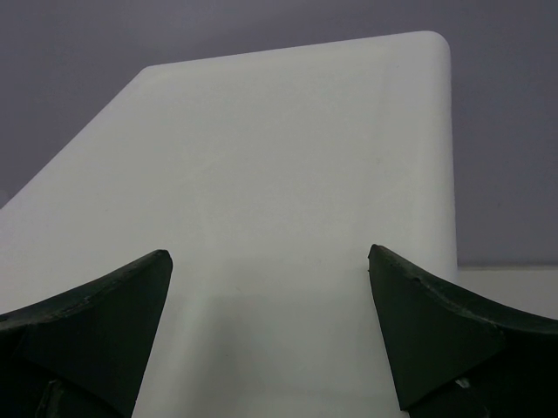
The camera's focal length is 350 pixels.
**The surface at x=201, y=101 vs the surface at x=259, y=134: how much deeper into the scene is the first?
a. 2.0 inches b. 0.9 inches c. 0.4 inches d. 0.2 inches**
a

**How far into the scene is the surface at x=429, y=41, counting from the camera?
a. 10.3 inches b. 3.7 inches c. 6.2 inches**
a

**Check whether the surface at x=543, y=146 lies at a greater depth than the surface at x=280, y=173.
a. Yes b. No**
a

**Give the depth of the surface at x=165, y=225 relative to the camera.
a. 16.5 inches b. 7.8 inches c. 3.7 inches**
b

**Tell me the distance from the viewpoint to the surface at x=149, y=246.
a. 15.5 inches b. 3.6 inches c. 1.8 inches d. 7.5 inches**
d

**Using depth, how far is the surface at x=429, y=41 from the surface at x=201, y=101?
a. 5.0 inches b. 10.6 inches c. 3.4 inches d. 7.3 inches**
d

